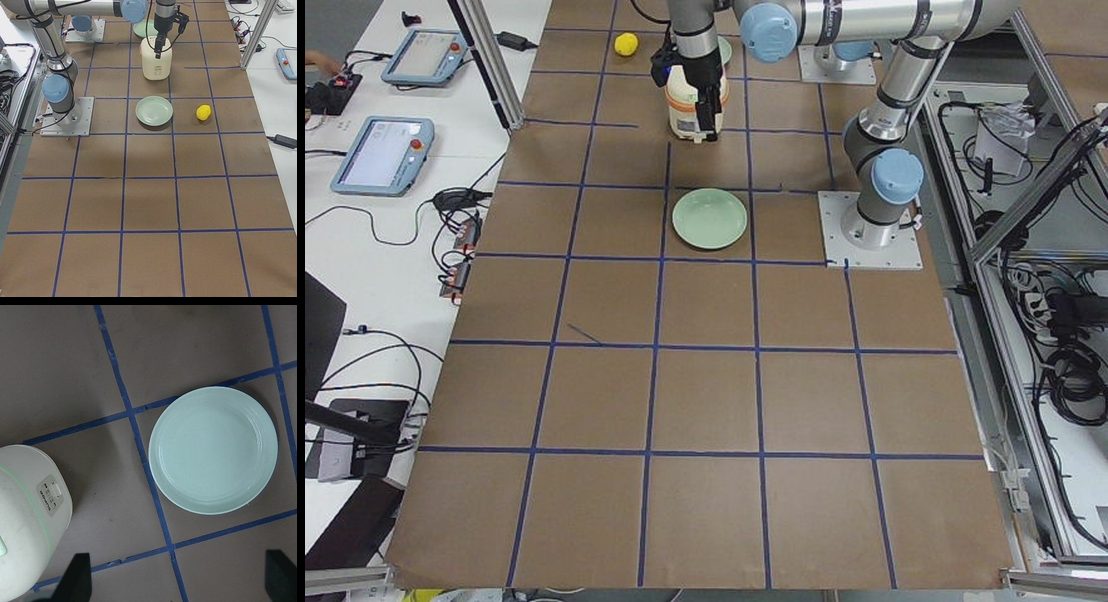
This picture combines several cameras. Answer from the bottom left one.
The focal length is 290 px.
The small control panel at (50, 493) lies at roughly 14.7 inches from the camera.
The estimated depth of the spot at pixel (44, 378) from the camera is 17.4 inches.
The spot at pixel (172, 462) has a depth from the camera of 18.0 inches.
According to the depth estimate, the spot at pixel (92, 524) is 19.1 inches from the camera.
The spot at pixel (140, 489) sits 18.7 inches from the camera.
